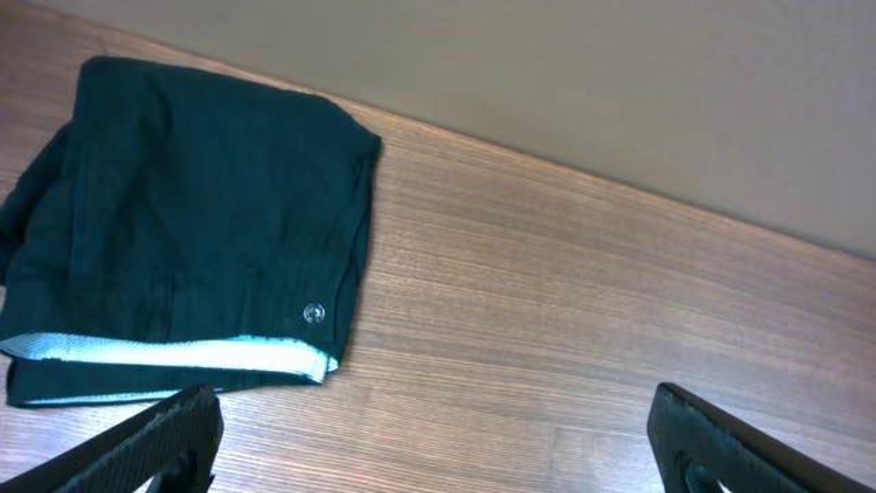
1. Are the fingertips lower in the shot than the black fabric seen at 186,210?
yes
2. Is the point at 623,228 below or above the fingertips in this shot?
above
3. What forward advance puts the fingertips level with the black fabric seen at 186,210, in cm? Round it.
25 cm
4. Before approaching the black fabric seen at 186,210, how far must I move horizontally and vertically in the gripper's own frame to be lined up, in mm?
left 195 mm, down 52 mm
